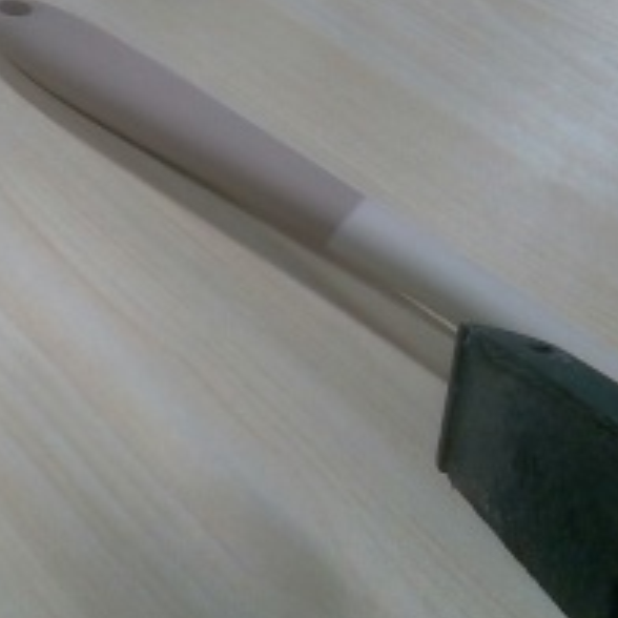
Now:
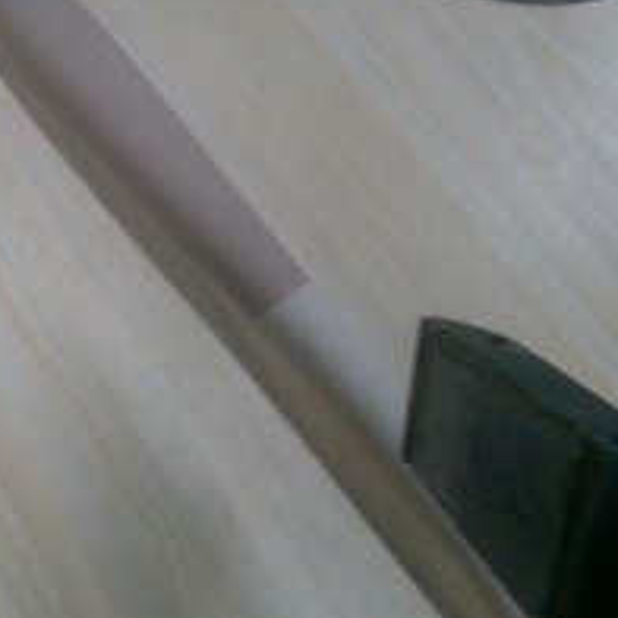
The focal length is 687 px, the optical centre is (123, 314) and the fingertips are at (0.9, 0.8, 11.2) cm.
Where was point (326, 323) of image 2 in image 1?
[393, 228]
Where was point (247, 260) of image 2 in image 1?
[301, 194]
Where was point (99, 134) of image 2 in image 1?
[133, 123]
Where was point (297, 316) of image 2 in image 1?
[364, 229]
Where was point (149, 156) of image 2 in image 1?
[185, 131]
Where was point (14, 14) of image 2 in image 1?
[31, 40]
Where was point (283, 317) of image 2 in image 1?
[350, 234]
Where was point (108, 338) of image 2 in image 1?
[190, 295]
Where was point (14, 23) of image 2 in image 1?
[32, 48]
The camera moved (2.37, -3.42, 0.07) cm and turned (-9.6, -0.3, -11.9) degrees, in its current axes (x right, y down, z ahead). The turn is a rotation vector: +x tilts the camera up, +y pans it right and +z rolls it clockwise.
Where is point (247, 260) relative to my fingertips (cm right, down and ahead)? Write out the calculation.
Match in image 1: (301, 194)
Lens distortion: small
With the camera's turn undone = (301, 194) rotated by (9.6, 0.3, 11.9) degrees = (346, 113)
Parallax in y = 113 - 260 = -147 px
Pixels from centre = 113 - 314 = -201 px
Depth = (focal length * move down - pixels from centre * move ahead) / parallax = (687 * (-3.42) - (-201) * 0.07) / (-147) = (-2349.54 - (-14.07)) / (-147) = -2335.47 / (-147) = 15.9 cm
Right of the camera = (x - centre x) * depth / focal length = (247 - 123) * 15.9 / 687 = 2.9 cm
Down from the camera = (y - centre y) * depth / focal length = (260 - 314) * 15.9 / 687 = -1.2 cm
Offset = (right, down, depth) - fingertips = (2.9, -1.2, 15.9) - (0.9, 0.8, 11.2) = (2.0, -2.0, 4.7) cm
Between the fingers? no
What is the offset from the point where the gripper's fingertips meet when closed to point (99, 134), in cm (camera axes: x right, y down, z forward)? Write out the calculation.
Match in image 1: (133, 123)
Lens distortion: small
With the camera's turn undone = (133, 123) rotated by (9.6, 0.3, 11.9) degrees = (191, 0)
Parallax in y = 0 - 134 = -134 px
Pixels from centre = 0 - 314 = -314 px
Depth = (focal length * move down - pixels from centre * move ahead) / parallax = (687 * (-3.42) - (-314) * 0.07) / (-134) = (-2349.54 - (-21.98)) / (-134) = -2327.56 / (-134) = 17.4 cm
Right of the camera = (x - centre x) * depth / focal length = (99 - 123) * 17.4 / 687 = -0.6 cm
Down from the camera = (y - centre y) * depth / focal length = (134 - 314) * 17.4 / 687 = -4.6 cm
Offset = (right, down, depth) - fingertips = (-0.6, -4.6, 17.4) - (0.9, 0.8, 11.2) = (-1.5, -5.4, 6.2) cm
Between the fingers? no
